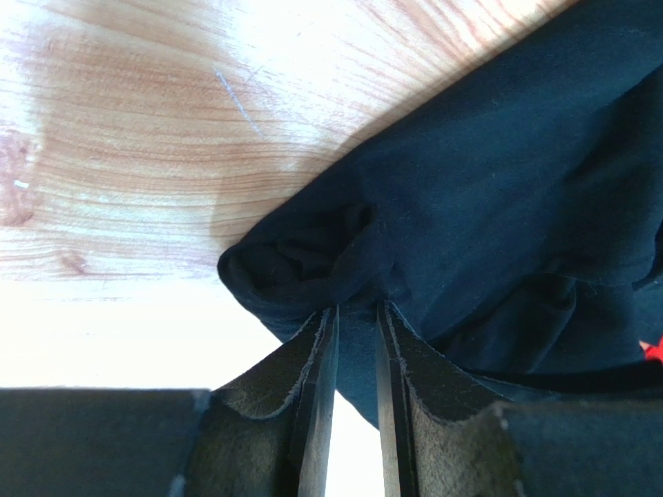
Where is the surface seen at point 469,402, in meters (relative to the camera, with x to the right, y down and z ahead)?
(0.022, 0.024, 0.069)

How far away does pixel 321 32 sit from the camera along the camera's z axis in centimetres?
11.3

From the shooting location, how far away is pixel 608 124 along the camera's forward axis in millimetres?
164

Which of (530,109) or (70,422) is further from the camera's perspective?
(530,109)

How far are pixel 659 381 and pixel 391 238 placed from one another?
152 millimetres

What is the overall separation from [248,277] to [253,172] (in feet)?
0.112

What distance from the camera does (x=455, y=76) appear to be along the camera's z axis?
0.448 feet

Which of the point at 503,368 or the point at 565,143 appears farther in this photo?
the point at 503,368

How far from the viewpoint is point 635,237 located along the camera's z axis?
18.0cm

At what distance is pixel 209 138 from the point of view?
0.119 metres

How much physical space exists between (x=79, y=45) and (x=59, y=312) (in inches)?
3.02

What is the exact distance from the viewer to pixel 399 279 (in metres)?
0.170

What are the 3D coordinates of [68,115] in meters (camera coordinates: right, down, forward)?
(-0.058, -0.030, 0.103)

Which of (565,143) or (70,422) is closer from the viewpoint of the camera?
(70,422)

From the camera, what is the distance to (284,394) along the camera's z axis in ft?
0.241

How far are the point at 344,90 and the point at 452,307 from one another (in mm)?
118

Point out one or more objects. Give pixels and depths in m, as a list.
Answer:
- black shirt (554, 175): 0.176 m

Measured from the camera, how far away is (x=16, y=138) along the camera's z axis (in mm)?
102
